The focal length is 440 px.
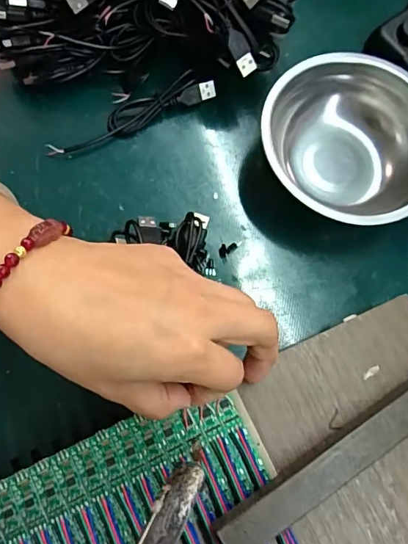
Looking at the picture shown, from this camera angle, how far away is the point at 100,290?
19.1cm

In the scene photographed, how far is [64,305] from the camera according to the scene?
0.602ft

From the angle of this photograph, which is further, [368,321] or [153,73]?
[153,73]

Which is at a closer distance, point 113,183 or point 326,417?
point 326,417

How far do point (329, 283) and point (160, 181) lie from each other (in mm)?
144

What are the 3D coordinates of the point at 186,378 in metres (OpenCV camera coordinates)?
(-0.008, 0.048, 0.197)

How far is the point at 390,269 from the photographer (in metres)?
0.33

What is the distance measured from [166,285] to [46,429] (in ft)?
0.47

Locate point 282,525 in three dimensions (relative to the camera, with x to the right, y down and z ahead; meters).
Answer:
(0.040, 0.131, 0.227)

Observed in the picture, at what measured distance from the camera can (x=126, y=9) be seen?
13.07 inches

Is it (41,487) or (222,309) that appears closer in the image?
(222,309)

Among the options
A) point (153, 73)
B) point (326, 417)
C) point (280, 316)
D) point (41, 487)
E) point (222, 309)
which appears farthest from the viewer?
point (153, 73)

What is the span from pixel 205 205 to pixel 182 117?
0.249 feet

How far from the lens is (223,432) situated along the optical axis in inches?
9.96

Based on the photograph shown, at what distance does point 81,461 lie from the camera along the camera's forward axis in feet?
0.78

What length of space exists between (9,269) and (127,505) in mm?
146

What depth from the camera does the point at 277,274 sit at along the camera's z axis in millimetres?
324

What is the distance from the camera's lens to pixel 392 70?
33.2 cm

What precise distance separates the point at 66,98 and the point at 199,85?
0.10 metres

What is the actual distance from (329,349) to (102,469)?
0.15 meters

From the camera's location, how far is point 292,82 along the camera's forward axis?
33.0cm

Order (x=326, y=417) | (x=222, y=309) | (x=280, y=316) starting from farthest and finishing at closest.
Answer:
(x=280, y=316), (x=326, y=417), (x=222, y=309)

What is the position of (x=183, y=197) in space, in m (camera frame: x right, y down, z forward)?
(-0.016, -0.055, 0.330)
